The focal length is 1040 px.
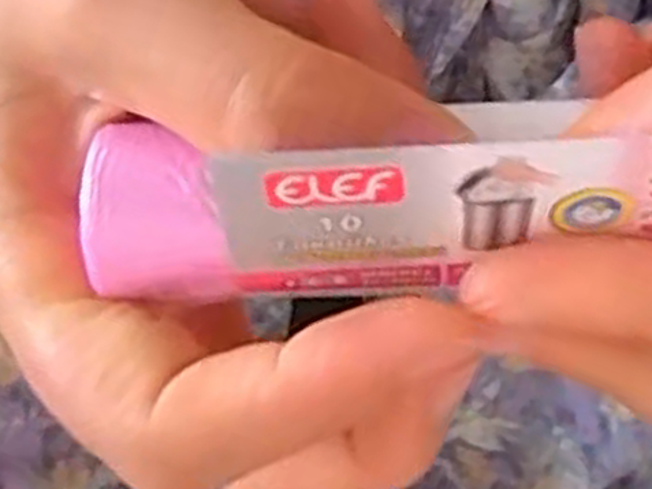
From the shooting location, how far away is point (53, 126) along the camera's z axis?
157 mm

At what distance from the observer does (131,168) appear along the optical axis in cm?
14.9

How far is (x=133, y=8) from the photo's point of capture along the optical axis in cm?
13.7

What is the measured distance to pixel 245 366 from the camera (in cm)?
14.0

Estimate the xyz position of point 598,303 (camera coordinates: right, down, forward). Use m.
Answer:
(0.034, 0.007, 0.132)

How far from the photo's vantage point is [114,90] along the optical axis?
14.6cm

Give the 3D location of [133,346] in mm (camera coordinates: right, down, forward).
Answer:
(-27, 14, 145)

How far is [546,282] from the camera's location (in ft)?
0.44

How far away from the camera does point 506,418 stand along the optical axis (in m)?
0.39

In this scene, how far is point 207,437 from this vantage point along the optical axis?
0.451ft

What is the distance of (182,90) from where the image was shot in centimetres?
13.6
